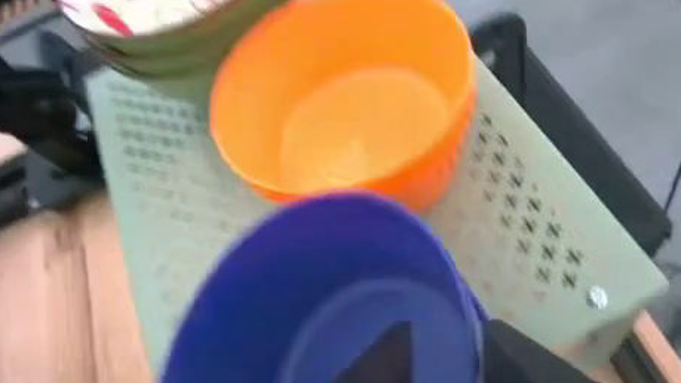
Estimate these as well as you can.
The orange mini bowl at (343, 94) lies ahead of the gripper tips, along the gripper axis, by 17.9 centimeters.
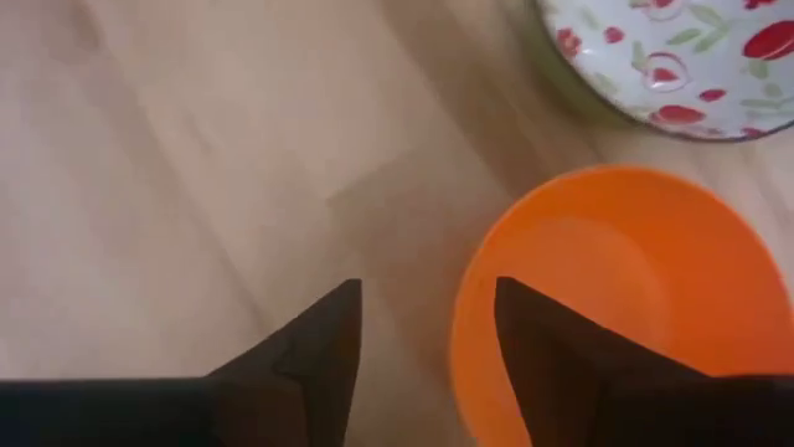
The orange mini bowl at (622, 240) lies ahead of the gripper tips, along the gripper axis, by 6.9 centimeters.
